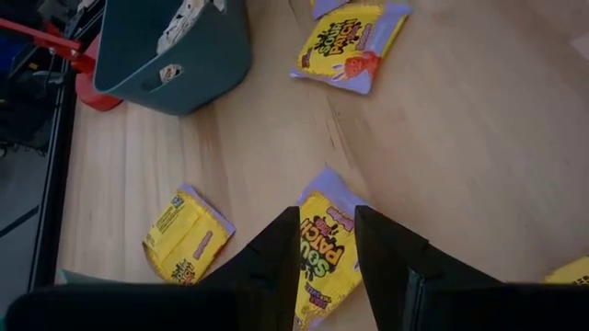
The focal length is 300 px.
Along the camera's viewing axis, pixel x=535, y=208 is 15.3 cm out.
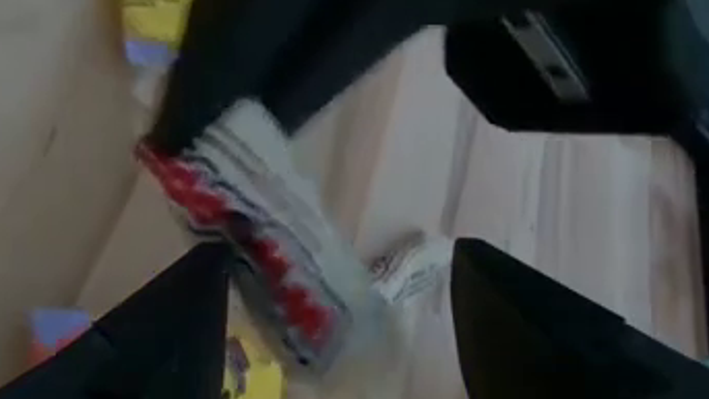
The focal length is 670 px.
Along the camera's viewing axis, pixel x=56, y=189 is 19.8 cm out.
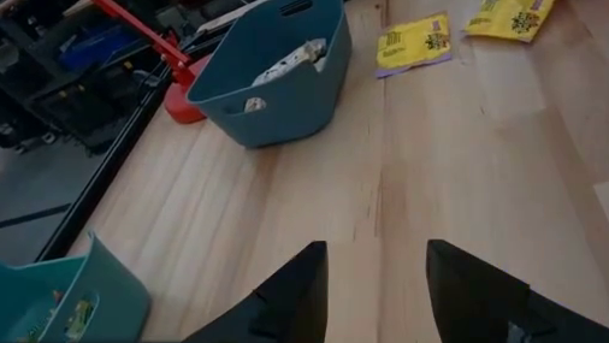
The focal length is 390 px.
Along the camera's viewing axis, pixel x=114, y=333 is 29.8 cm out.
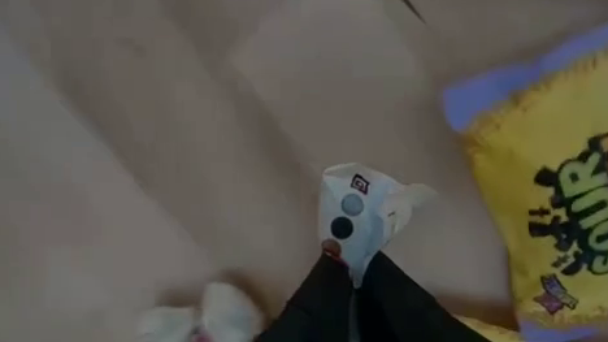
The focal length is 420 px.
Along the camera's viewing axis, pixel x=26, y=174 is 14.7 cm out.
